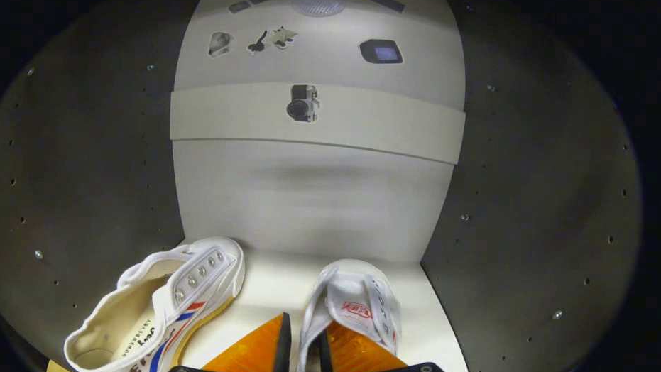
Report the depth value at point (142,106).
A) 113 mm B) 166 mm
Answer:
B
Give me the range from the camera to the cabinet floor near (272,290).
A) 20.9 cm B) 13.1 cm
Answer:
A
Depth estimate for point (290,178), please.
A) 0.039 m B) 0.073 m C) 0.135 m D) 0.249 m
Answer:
D
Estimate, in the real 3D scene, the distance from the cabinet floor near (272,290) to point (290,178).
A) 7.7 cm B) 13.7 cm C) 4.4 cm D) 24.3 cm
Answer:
B
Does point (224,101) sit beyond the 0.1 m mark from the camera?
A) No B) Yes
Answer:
B
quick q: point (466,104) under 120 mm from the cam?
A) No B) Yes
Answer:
A
